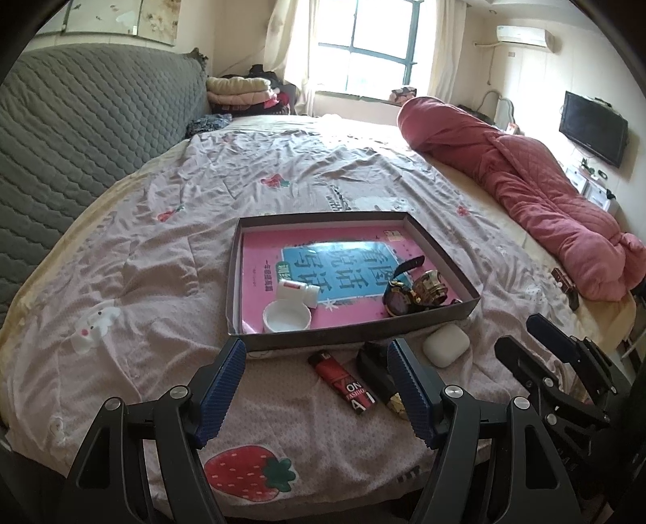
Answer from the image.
<question>The white round cap seen at (286, 317) or the red lighter seen at (343, 381): which one is farther away from the camera? Reply in plain English.</question>
<answer>The farther one is the white round cap.</answer>
<question>The rolled red quilt seen at (525, 189) is how far from the camera (centimeters)? Reply in plain English.</question>
<answer>Roughly 60.7 centimetres.</answer>
<question>How far into the scene is the spot at pixel (340, 132), counting from the camera (centimeters)? Reply in plain English.</question>
<answer>107.5 centimetres, roughly.</answer>
<question>What's the distance to the small white bottle seen at (298, 290) from the camera position (centimeters)? Reply in plain English.</question>
<answer>Approximately 27.2 centimetres.</answer>
